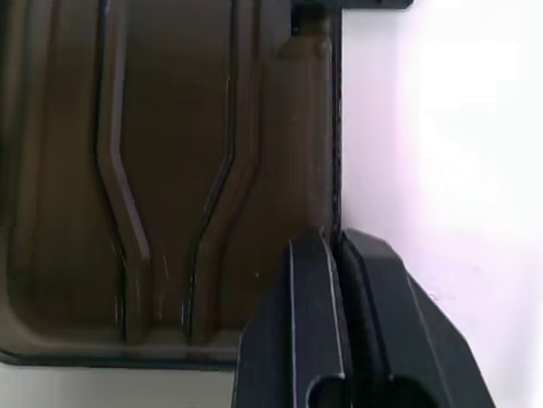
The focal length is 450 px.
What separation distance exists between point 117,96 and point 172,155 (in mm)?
19

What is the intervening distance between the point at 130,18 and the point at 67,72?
0.019 m

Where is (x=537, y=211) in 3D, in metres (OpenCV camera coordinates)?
(0.064, 0.002, 0.108)

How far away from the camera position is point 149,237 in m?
0.096

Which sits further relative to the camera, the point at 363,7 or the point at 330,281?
the point at 363,7

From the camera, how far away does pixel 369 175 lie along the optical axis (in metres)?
0.105

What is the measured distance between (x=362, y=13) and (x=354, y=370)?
0.080m

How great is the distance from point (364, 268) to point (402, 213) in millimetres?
38

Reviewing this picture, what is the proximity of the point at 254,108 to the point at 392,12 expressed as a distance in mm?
45

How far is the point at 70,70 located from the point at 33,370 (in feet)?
0.222

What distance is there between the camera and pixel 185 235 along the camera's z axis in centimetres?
9.6

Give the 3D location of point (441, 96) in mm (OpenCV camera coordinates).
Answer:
(42, -26, 111)

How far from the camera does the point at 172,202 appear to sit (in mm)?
98

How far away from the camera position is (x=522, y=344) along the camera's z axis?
4.03 inches

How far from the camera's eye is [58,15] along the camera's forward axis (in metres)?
0.106

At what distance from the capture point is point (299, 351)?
0.059m

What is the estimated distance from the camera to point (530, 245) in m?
0.106

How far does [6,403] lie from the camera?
0.097 meters

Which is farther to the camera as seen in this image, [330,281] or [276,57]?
[276,57]

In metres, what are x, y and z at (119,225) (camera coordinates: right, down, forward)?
(-0.033, 0.005, 0.097)

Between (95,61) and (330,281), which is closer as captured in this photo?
(330,281)
